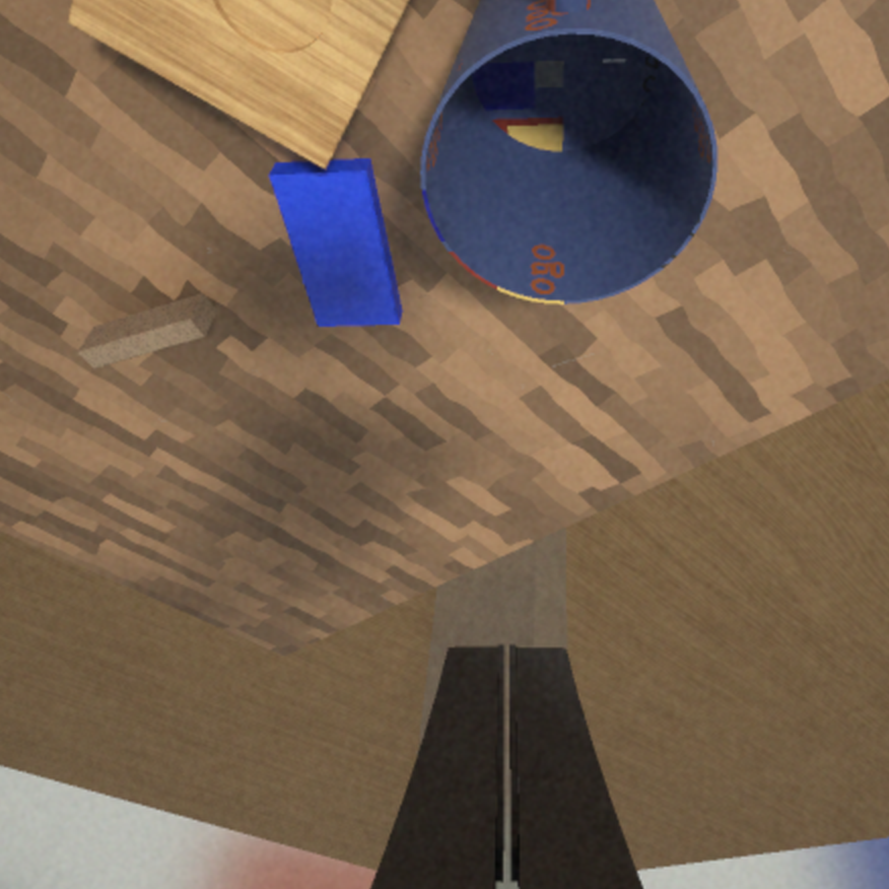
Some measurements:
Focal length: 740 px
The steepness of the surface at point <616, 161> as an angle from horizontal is 86°.
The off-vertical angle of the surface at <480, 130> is 4°.
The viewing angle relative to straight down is 49°.
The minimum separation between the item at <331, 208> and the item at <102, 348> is 1.8 in.
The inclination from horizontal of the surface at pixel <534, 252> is 86°.
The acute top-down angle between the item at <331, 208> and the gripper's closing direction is 86°.
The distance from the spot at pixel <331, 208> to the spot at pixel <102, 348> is 5.0 in.
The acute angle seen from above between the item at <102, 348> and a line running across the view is 23°.
